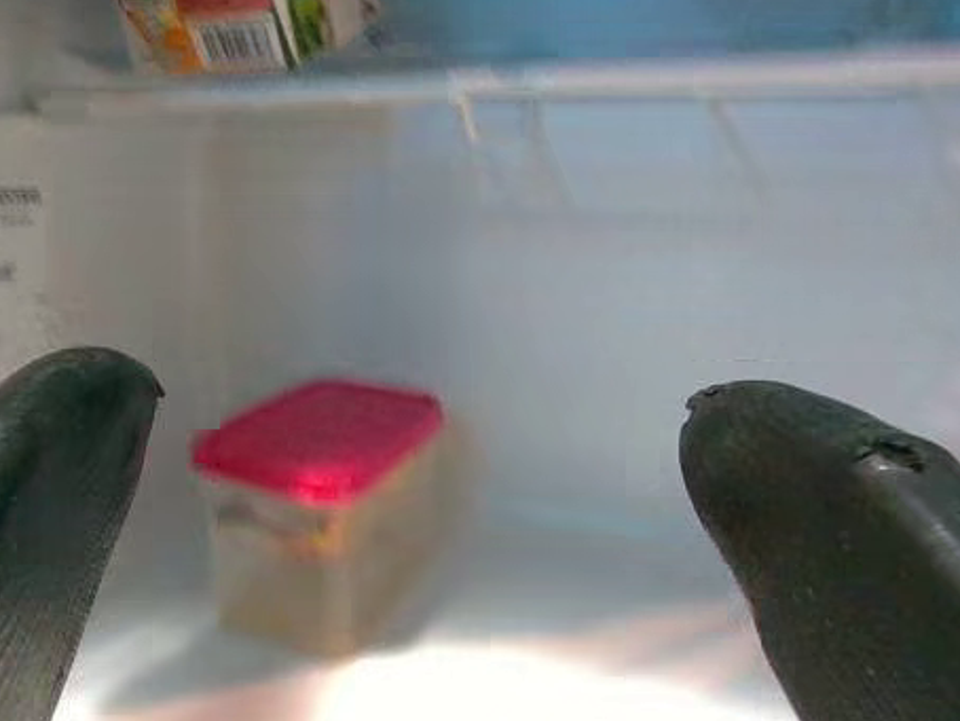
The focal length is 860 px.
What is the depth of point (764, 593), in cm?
8.6
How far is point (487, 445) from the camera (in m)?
0.344
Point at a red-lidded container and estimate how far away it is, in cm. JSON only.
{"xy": [320, 476], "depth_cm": 26.0}
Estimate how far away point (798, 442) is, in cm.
7.9
